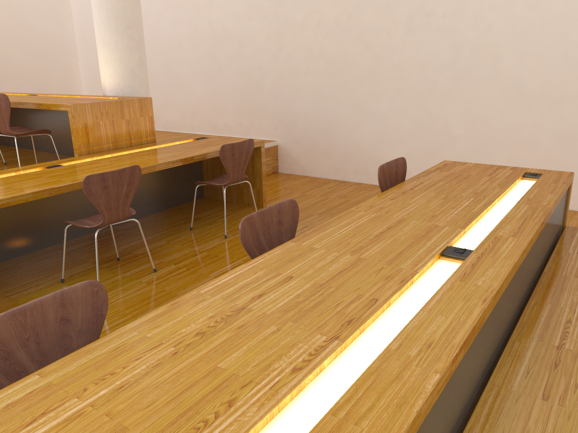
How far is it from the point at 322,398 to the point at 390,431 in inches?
6.8

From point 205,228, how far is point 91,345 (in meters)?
2.77

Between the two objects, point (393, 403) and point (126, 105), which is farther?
point (126, 105)

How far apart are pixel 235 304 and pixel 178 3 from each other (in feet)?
18.5

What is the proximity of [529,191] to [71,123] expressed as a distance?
311 cm

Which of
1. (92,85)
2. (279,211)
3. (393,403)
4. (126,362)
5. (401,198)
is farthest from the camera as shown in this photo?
(92,85)

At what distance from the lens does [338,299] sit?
1.42 meters

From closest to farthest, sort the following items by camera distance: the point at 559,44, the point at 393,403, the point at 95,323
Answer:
the point at 393,403, the point at 95,323, the point at 559,44

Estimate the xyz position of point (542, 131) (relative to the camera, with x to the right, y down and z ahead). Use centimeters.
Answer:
(214, -72, 421)

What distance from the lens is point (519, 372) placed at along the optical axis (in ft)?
5.22

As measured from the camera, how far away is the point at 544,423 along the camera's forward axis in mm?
1370

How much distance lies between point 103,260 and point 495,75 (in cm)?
351

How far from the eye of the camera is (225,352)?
3.86ft

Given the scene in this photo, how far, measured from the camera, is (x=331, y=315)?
4.38 feet

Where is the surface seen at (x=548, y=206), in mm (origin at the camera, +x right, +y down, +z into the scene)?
(1172, -47, 2263)

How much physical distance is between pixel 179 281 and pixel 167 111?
13.9 ft

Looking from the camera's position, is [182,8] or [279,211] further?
[182,8]

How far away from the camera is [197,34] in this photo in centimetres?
608

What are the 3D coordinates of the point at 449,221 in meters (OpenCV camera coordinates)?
(0.67, 0.02, 2.08)

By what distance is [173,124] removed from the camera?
264 inches

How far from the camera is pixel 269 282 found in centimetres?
154

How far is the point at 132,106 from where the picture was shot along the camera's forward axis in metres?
4.10
